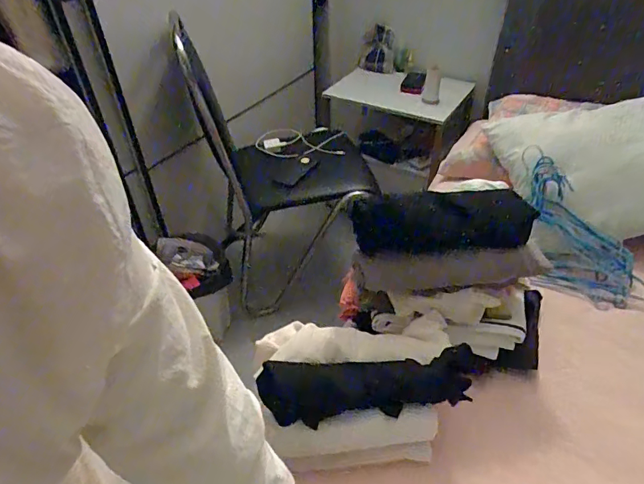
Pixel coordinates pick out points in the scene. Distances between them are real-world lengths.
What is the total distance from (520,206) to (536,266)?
0.350 ft

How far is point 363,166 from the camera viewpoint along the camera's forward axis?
5.521ft

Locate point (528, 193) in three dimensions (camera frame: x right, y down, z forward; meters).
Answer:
(0.450, -0.106, 0.993)

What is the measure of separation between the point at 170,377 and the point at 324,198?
1045 millimetres

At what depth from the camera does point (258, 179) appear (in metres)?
1.359

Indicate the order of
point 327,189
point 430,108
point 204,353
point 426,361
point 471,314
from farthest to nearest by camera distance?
point 430,108, point 327,189, point 471,314, point 426,361, point 204,353

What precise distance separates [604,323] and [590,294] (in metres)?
0.063

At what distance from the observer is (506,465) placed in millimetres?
660

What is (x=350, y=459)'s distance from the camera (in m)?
0.669

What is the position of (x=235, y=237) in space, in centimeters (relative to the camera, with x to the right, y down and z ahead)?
(-27.9, -1.6, 147.5)

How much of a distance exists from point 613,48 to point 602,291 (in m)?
0.533

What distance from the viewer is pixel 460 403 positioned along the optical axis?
65.2 cm

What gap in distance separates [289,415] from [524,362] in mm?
420

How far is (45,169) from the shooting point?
0.637ft

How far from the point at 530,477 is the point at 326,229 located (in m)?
0.849

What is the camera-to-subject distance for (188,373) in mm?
314

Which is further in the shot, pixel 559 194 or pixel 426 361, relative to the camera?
pixel 559 194

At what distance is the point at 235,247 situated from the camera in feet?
4.870

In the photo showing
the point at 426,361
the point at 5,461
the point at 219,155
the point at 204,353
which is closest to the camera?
the point at 5,461

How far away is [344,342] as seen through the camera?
697 millimetres

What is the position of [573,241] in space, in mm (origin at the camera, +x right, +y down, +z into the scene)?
(526, -2, 953)

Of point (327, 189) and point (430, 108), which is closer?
point (327, 189)

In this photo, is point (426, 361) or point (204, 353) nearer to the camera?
point (204, 353)
